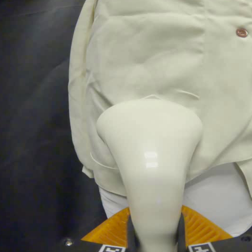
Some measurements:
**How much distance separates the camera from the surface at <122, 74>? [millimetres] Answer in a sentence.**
In camera coordinates, the surface at <122, 74> has a depth of 152 millimetres.

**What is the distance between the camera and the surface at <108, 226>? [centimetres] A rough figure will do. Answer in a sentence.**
From the lens, the surface at <108, 226> is about 9 centimetres away.

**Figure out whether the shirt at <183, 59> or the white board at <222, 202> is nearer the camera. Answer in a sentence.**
In this photo, of the white board at <222, 202> and the shirt at <183, 59>, the one closer to the camera is the shirt.

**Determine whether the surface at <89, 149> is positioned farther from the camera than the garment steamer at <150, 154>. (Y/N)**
Y

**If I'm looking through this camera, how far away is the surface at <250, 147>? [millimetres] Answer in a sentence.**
From where the picture was taken, the surface at <250, 147> is about 139 millimetres away.

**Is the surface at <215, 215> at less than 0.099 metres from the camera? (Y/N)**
N

